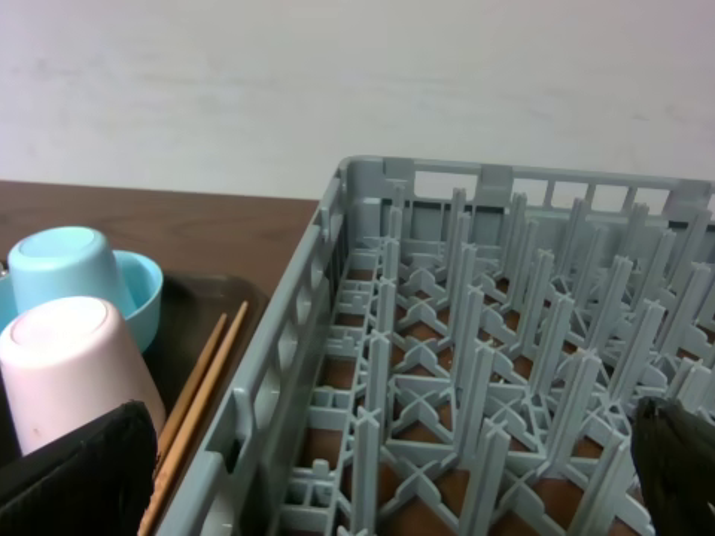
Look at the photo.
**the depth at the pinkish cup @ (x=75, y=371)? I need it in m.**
Roughly 0.243 m.

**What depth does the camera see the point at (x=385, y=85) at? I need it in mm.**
Its depth is about 534 mm.

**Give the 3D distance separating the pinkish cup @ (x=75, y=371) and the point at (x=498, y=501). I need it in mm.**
Close to 226 mm.

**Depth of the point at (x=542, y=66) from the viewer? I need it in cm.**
Roughly 50.2 cm.

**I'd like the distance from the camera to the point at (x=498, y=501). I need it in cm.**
I'd say 25.3 cm.

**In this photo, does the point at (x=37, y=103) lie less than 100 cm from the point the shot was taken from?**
Yes.

